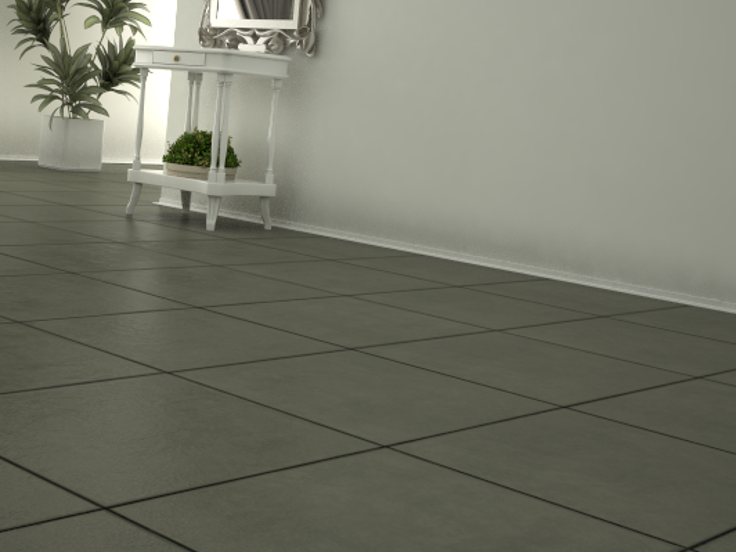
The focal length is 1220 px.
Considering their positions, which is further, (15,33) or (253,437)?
(15,33)

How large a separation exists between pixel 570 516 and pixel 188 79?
172 inches

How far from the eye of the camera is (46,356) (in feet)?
8.78

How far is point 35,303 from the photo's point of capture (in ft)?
10.7

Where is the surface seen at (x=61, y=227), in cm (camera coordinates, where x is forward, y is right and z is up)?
(500, -126, 20)

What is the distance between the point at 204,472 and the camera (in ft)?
6.50

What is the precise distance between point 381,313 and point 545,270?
1380 millimetres

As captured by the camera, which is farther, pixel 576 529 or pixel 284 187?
pixel 284 187

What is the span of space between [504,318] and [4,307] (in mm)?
1474

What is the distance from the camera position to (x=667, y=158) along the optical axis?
448 cm

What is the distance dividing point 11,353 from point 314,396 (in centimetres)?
68

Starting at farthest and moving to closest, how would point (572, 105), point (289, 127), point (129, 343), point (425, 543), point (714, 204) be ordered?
point (289, 127)
point (572, 105)
point (714, 204)
point (129, 343)
point (425, 543)

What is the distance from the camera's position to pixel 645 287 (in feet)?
15.0

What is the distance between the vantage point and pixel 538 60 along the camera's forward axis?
4.82 m

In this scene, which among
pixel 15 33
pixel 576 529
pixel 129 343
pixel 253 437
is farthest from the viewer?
pixel 15 33

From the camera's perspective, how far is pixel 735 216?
14.2 feet

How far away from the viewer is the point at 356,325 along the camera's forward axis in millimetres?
3397

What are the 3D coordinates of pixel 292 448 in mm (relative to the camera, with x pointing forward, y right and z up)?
(2162, -132, -298)

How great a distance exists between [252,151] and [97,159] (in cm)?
278

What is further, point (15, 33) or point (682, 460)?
point (15, 33)

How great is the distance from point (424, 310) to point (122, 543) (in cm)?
218

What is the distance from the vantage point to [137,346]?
286cm

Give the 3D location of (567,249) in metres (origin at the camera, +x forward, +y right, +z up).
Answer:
(4.78, 0.77, 0.10)
